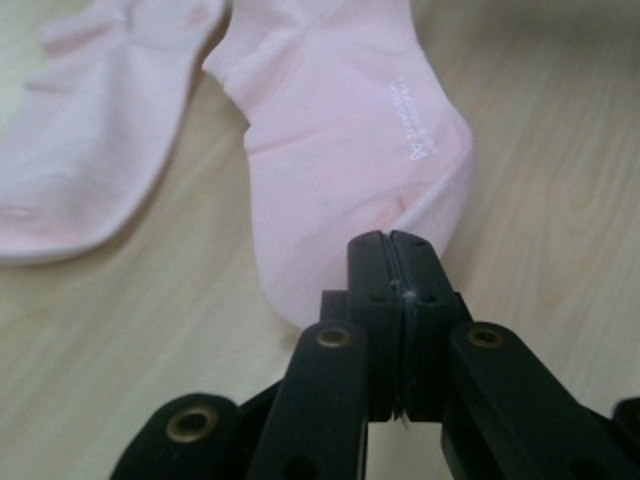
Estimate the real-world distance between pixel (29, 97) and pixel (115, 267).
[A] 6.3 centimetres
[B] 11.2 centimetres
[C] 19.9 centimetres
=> [B] 11.2 centimetres
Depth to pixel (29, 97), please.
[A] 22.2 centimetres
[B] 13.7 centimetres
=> [A] 22.2 centimetres
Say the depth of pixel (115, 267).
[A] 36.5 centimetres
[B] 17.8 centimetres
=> [B] 17.8 centimetres
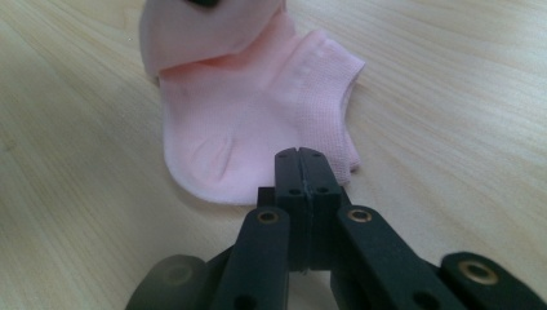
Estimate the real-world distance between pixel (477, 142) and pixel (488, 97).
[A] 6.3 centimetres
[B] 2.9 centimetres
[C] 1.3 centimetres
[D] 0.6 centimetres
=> [B] 2.9 centimetres
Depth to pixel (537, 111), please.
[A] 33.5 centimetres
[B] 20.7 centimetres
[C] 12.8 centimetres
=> [C] 12.8 centimetres
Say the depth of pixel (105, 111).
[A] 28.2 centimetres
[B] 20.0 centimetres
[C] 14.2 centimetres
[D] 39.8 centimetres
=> [C] 14.2 centimetres
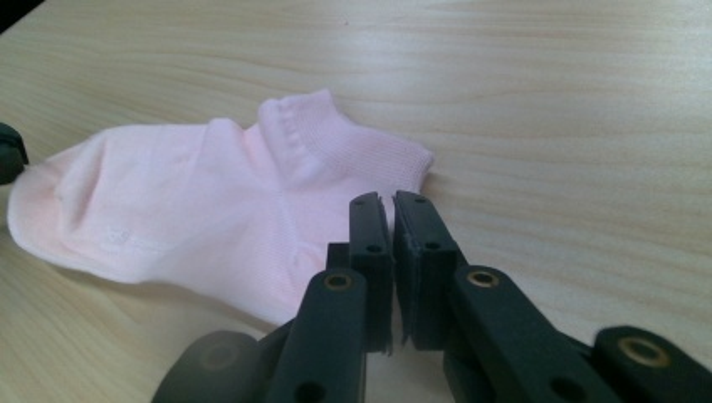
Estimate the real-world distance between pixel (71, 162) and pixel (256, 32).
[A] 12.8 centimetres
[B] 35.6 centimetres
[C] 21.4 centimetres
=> [A] 12.8 centimetres
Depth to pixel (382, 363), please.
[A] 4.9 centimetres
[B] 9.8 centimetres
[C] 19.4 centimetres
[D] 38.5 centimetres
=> [B] 9.8 centimetres
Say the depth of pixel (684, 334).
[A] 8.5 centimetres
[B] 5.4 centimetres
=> [A] 8.5 centimetres
